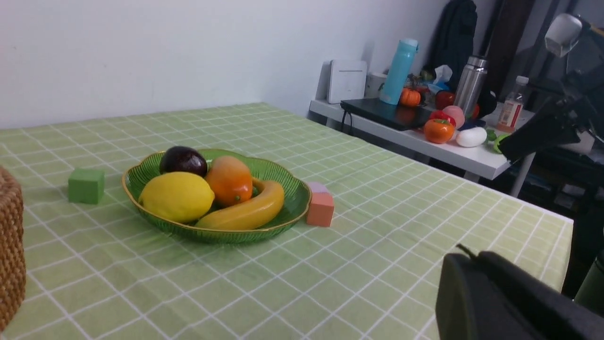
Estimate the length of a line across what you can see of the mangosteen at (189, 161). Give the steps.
Actual size: about 6.0 cm
Endpoints: (161, 158), (207, 163)
Apparent size = sqrt((207 - 161)^2 + (163 - 158)^2) = 46 px
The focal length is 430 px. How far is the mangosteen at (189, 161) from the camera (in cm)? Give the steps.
Depth = focal length * actual size / apparent size = 430 * 6.0 / 46 = 56.1 cm
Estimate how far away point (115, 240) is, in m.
0.497
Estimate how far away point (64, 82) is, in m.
0.761
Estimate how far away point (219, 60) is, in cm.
102.0
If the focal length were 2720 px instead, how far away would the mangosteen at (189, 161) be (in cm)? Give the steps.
Depth = focal length * actual size / apparent size = 2720 * 6.0 / 46 = 354.8 cm
